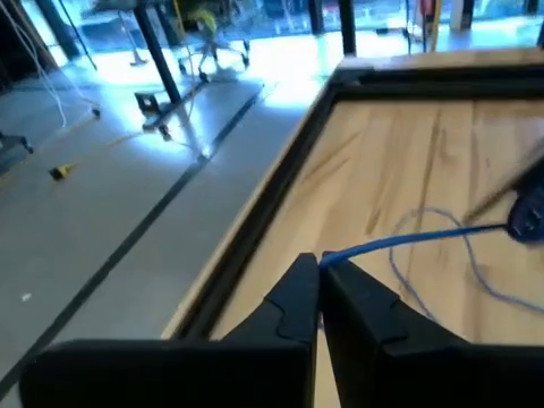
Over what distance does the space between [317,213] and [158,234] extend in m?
1.50

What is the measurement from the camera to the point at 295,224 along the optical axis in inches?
15.23

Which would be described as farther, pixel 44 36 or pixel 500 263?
pixel 44 36

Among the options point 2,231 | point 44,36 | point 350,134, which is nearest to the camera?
point 350,134

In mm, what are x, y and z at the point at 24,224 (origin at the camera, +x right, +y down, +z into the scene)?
(-1395, 118, 2058)

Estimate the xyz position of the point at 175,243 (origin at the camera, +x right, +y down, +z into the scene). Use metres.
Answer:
(-0.444, 0.179, 1.682)

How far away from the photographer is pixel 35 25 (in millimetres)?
3812

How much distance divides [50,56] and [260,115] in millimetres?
2868

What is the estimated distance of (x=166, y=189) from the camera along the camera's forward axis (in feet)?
6.66

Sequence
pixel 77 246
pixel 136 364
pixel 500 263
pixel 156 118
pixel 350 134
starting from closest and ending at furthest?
pixel 136 364 < pixel 500 263 < pixel 350 134 < pixel 77 246 < pixel 156 118

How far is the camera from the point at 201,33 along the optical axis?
3138 millimetres

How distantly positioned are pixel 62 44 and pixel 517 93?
185.01 inches

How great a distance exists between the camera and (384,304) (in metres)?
0.07

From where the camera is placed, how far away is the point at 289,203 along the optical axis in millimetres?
416

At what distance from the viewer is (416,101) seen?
0.52 meters

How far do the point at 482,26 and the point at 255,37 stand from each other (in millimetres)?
1938

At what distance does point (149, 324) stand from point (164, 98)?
6.913ft

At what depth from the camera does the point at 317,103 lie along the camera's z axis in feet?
1.80

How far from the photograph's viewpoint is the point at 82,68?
4.11 metres

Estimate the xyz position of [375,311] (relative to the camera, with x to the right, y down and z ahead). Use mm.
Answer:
(19, 20, 67)

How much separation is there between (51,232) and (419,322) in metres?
2.23

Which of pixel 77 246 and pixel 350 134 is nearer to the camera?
pixel 350 134

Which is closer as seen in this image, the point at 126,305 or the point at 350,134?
the point at 350,134
